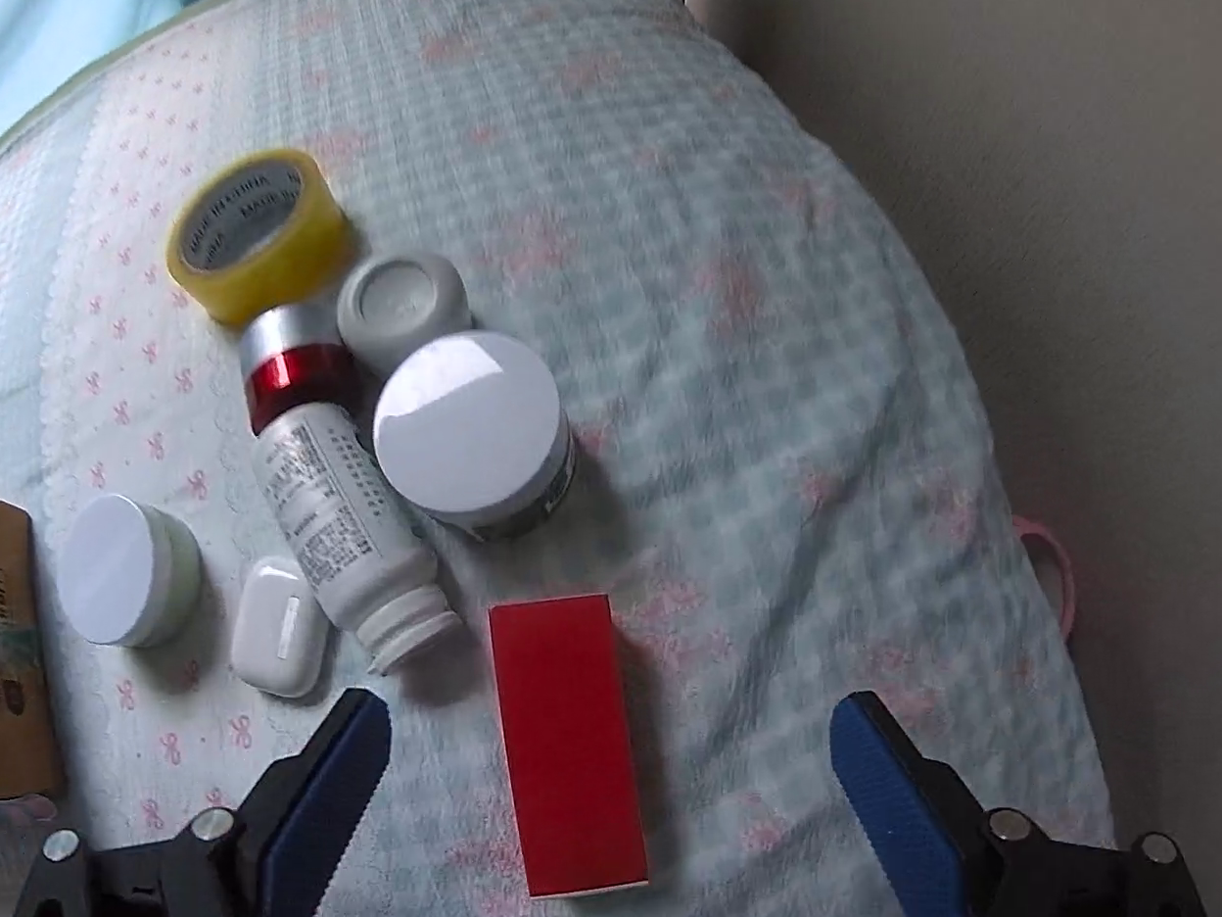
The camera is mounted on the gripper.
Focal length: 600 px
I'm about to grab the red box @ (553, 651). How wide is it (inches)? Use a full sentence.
From the image, the width of the red box @ (553, 651) is estimated at 1.6 in.
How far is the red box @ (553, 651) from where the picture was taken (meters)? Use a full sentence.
The red box @ (553, 651) has a depth from the camera of 0.194 m.
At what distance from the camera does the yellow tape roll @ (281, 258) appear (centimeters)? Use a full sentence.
In camera coordinates, the yellow tape roll @ (281, 258) has a depth of 23.3 cm.
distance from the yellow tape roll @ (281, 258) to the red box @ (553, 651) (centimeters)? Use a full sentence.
The distance of the yellow tape roll @ (281, 258) from the red box @ (553, 651) is about 22.3 cm.
